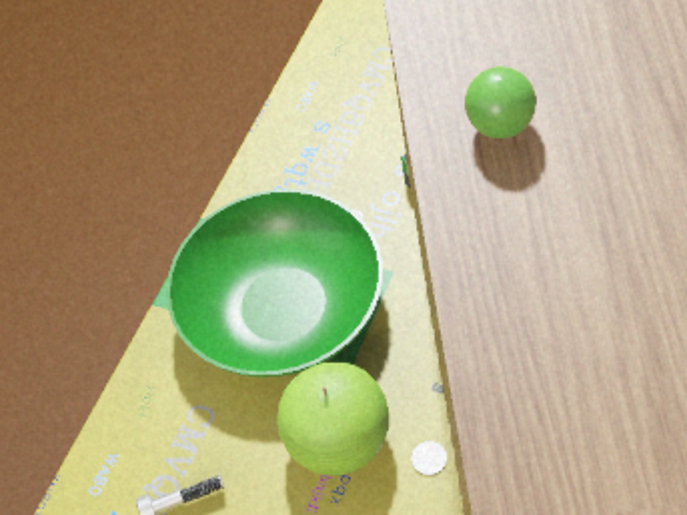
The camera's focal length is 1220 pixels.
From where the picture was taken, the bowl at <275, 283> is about 99.1 centimeters away.
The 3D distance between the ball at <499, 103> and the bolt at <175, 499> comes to 40.5 centimeters.
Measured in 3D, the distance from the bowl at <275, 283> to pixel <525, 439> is 43.9 centimeters.
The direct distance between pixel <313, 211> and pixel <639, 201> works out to 39.3 centimeters.
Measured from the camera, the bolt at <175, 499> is 88.6 centimeters away.
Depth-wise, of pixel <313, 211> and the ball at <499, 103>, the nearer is the ball at <499, 103>.
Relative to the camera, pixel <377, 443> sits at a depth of 86.1 centimeters.
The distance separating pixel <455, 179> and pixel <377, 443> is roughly 26.2 centimeters.
